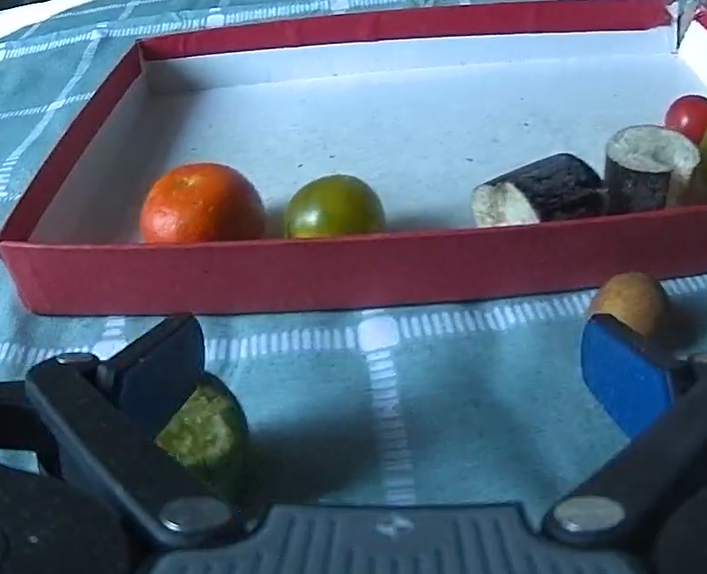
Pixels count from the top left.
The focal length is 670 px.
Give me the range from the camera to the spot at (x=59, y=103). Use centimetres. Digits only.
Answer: 36.8
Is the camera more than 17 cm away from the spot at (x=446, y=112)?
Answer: yes
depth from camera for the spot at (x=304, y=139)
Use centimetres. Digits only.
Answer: 30.6
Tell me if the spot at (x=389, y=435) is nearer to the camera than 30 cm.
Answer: yes
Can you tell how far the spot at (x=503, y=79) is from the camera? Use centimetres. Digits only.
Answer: 33.3
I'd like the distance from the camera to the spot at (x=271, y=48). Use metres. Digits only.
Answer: 0.347
